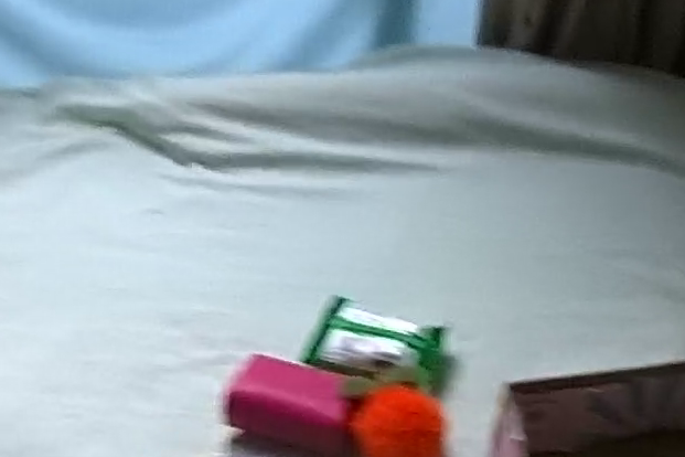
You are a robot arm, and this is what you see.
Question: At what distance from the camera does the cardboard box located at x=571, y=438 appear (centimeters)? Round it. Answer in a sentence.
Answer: The depth of the cardboard box located at x=571, y=438 is 52 cm.

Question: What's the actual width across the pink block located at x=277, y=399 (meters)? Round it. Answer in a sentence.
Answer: To grasp the pink block located at x=277, y=399, the gripper must open about 0.07 m.

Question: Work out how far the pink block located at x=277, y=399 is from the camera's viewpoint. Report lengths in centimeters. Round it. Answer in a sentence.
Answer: From where the picture was taken, the pink block located at x=277, y=399 is about 54 cm away.

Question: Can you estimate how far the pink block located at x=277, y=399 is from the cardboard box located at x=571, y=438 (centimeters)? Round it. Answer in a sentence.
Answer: The estimated distance from the pink block located at x=277, y=399 to the cardboard box located at x=571, y=438 is 24 cm.

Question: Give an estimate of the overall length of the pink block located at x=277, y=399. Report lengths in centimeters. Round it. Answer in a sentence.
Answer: Measured along its longest side, the pink block located at x=277, y=399 is about 10 cm.

